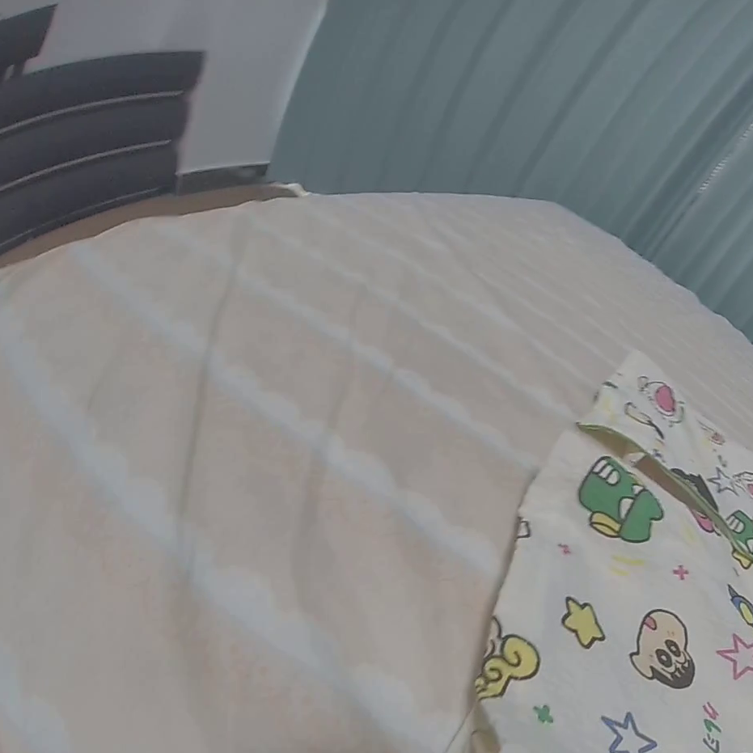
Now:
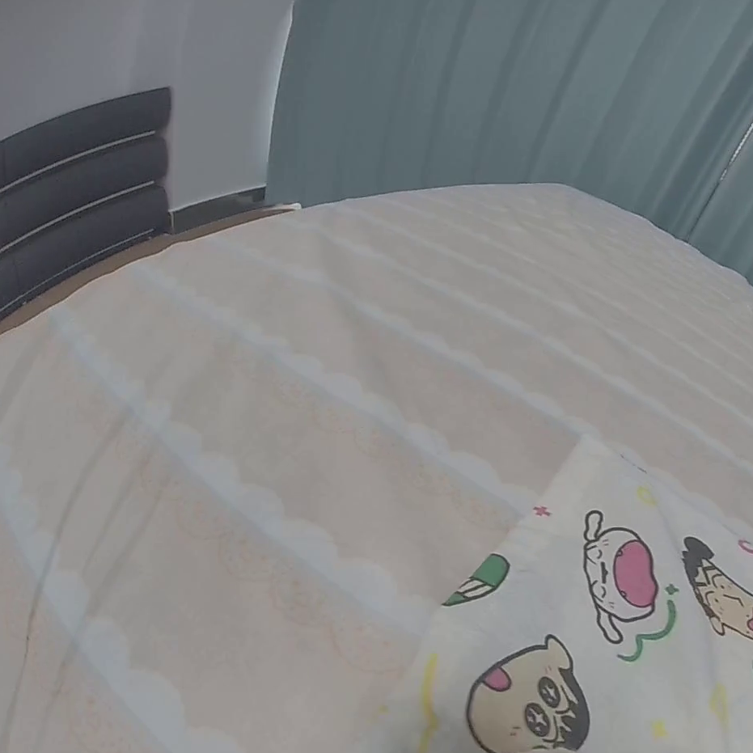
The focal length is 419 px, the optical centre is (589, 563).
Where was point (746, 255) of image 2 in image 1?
[701, 276]
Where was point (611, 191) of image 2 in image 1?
[592, 209]
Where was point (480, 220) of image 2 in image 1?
[515, 225]
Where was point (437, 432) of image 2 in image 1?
[548, 343]
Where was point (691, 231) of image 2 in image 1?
[655, 251]
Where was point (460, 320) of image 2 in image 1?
[535, 291]
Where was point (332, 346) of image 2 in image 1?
[474, 288]
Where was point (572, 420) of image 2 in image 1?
[609, 356]
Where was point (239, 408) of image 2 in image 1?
[440, 304]
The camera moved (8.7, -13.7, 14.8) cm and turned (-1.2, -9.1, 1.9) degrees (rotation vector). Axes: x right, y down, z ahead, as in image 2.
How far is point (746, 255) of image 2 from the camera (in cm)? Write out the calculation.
Match in image 1: (701, 276)
Lens distortion: too large to triangulate
Depth ≈ 100.7 cm
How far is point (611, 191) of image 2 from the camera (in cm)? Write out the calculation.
Match in image 1: (592, 209)
Lens distortion: too large to triangulate
Depth ≈ 96.7 cm
